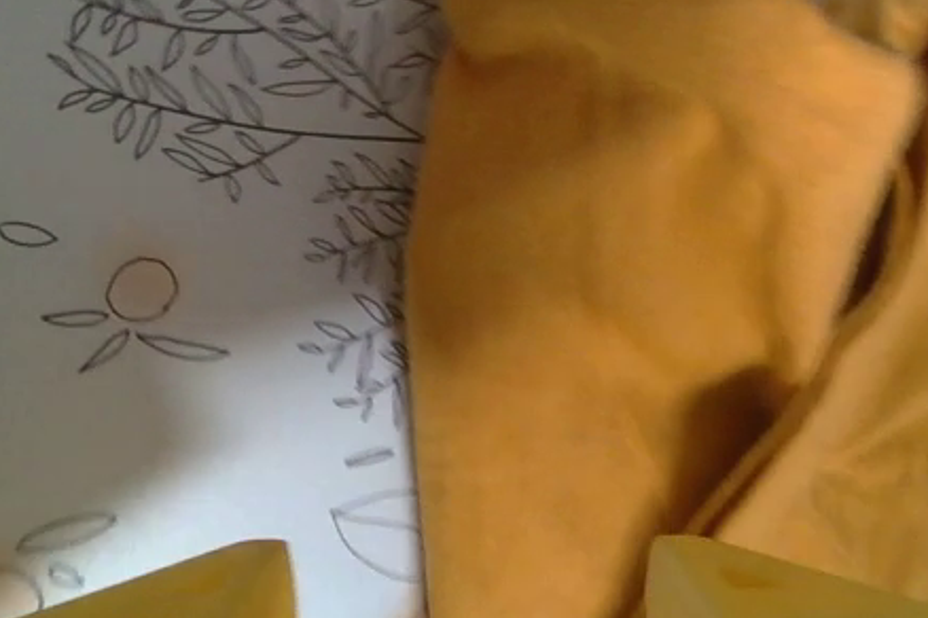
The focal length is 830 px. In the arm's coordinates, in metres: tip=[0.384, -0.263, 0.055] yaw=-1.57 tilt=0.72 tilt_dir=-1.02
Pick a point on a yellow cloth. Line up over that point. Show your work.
Yellow cloth: pixel (659, 343)
Where the gripper would land: (333, 490)
Error right in the image ≈ 0.044 m
Error up in the image ≈ 0.020 m
Image right, in the arm's axes = (cos(yaw), sin(yaw)) = (cos(-1.57), sin(-1.57)) = (0.001, -1.000)
Image up, in the arm's axes = (-sin(yaw), cos(yaw)) = (1.000, 0.001)
Move = error right · image right + error up · image up = 0.044 · (0.001, -1.000) + 0.020 · (1.000, 0.001) = (0.020, -0.044) m
Target = tip + move = (0.384, -0.263) + (0.020, -0.044) = (0.404, -0.307) m
Distance to move = √(0.020² + (-0.044)²) = 0.048 m
Already lined up (within 0.02 m)? 0.048 ≥ 0.02, so no
